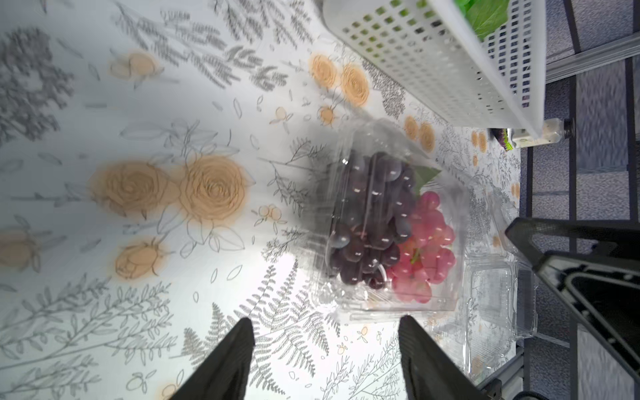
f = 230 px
how much do we translate the arm in the plane perpendicular to the gripper's axis to target the green leaf located at (487,17) Right by 9.1 inches, up by 6.2 inches.
Vertical misalignment, gripper frame, to the container located at (387,211): how much and which way? Up by 0.3 inches.
Determine whether the white perforated plastic basket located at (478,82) is within 20 inches of the end-effector fingertips. Yep.
From the camera, how far is the green leaf located at (487,17)? 12.4 inches.
